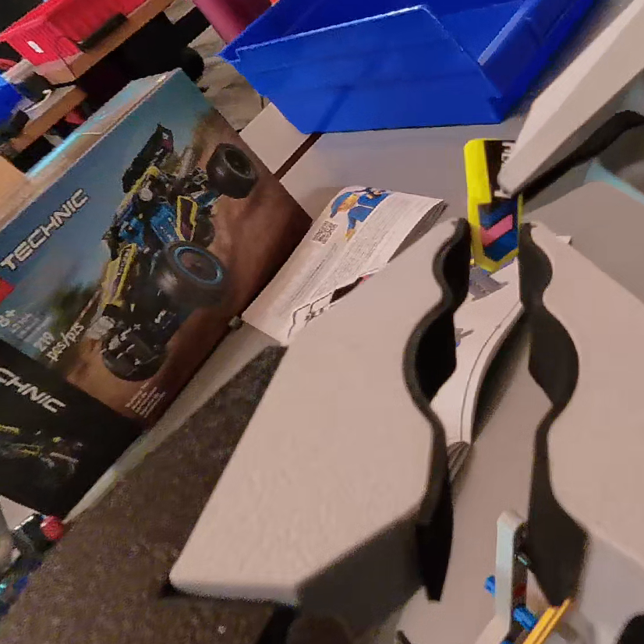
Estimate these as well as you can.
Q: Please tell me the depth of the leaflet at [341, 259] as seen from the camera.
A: 17.3 inches
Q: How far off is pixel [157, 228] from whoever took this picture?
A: 17.3 inches
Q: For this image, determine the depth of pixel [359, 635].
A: 3.0 inches
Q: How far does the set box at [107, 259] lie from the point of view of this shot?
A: 16.8 inches
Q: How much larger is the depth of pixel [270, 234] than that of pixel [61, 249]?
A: 2.9 inches
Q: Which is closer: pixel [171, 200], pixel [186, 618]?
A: pixel [186, 618]
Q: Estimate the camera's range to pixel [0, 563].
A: 15.2 inches
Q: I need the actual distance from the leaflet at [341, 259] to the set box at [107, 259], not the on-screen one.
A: 5.5 inches
